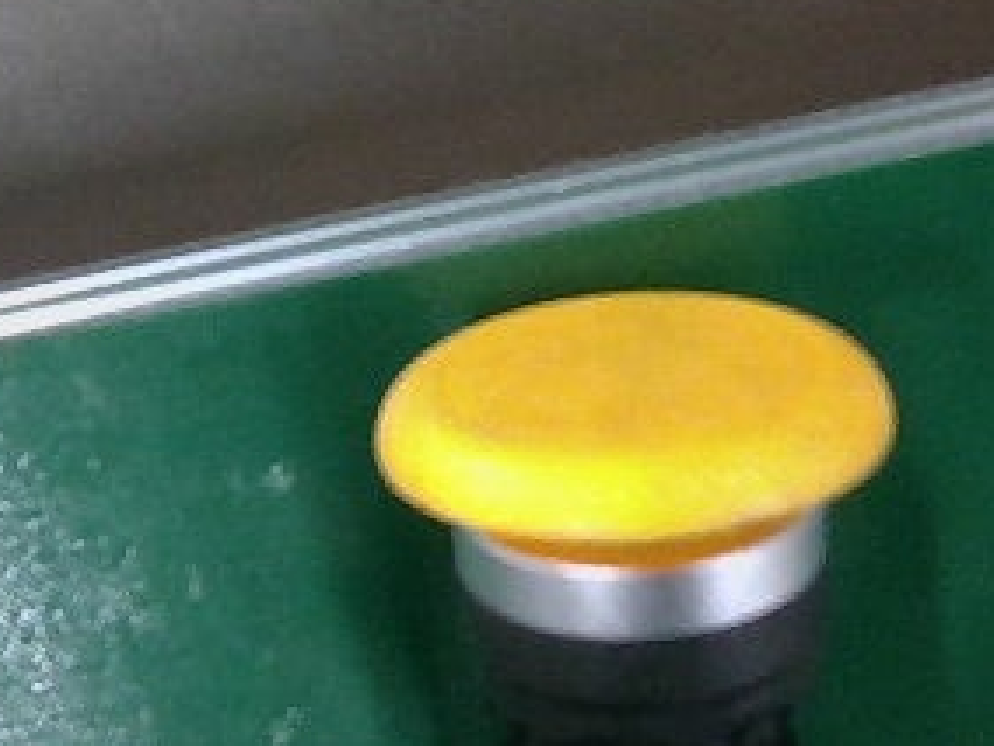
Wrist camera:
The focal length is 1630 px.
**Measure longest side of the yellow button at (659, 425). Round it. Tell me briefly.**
close to 0.04 meters

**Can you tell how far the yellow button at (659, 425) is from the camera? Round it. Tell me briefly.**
0.12 meters or so.

